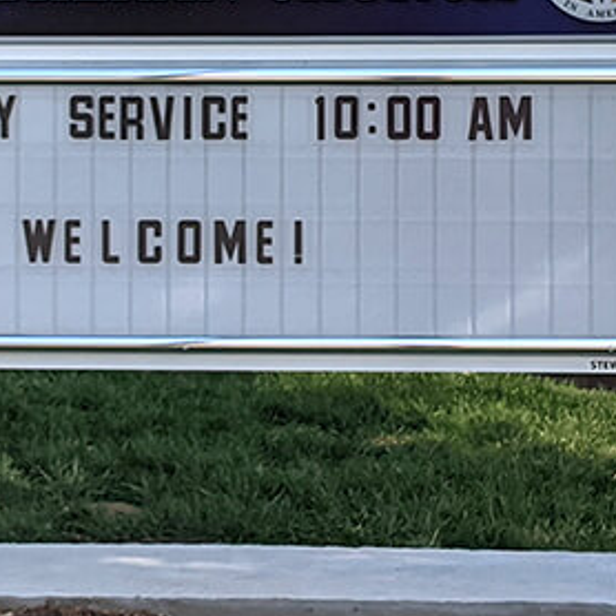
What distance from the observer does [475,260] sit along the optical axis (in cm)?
566

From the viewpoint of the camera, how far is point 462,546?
6.41 m

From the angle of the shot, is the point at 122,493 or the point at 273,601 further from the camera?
the point at 122,493

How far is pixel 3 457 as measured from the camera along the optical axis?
24.3ft

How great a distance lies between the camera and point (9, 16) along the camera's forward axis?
18.2 ft

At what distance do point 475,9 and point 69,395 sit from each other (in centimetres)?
346

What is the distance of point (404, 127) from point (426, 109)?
0.08 m

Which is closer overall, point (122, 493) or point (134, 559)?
point (134, 559)

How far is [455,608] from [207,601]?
2.15 feet

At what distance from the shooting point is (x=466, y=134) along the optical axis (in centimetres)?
564

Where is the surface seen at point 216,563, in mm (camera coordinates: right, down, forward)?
(-262, 726, 5798)

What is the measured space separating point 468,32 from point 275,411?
305 centimetres

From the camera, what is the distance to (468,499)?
682cm

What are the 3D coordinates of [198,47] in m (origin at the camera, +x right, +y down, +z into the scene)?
(-0.30, -0.72, 5.56)

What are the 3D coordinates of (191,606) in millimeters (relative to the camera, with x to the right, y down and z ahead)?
(-309, 789, 5411)

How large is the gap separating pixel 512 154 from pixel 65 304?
131cm

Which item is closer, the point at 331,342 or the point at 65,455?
the point at 331,342

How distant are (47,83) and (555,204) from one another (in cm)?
145

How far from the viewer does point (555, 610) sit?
17.8 ft

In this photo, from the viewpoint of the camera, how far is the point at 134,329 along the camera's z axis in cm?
563

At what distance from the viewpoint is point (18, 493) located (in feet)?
22.9
